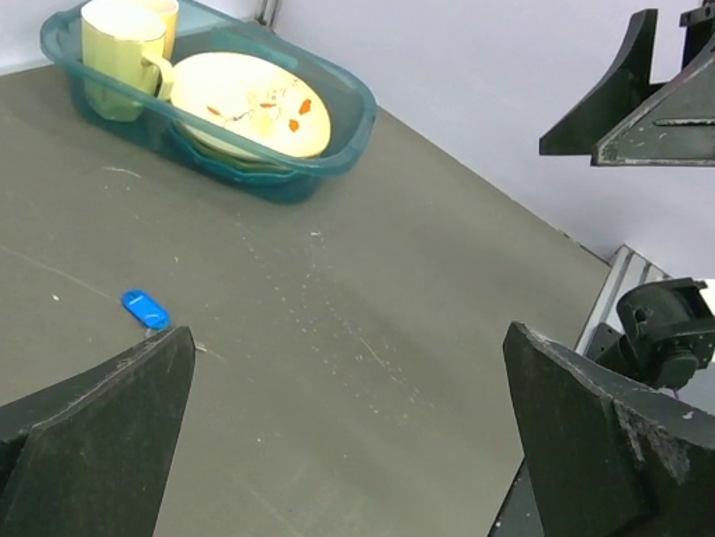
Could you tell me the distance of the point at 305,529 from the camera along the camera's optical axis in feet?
1.312

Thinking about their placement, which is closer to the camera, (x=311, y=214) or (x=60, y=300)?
(x=60, y=300)

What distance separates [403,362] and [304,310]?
0.367 ft

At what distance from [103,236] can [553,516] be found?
0.494 m

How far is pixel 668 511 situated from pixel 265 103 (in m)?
0.678

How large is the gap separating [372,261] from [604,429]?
0.531 metres

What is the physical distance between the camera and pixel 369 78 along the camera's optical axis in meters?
0.922

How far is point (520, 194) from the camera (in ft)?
2.845

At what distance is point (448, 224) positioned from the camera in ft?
2.366

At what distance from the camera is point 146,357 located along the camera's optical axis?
116 mm

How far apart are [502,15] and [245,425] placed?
64.9 cm

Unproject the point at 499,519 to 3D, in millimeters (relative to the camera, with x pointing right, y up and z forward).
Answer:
(120, -213, 460)

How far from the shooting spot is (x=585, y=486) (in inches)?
3.91

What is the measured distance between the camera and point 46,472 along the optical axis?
0.078m

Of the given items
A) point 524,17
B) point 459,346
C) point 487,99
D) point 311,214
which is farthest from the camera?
point 487,99

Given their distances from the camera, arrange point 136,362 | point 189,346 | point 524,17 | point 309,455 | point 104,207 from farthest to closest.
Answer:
point 524,17
point 104,207
point 309,455
point 189,346
point 136,362

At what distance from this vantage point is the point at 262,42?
722 mm

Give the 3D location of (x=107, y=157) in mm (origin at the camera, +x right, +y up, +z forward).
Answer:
(-273, 121, 581)

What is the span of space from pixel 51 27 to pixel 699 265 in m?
0.882

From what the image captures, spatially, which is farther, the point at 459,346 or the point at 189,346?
the point at 459,346

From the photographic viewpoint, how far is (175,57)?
27.79 inches

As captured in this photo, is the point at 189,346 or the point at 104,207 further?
the point at 104,207

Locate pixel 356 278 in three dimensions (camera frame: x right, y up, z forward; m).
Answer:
(-0.001, -0.011, 0.594)
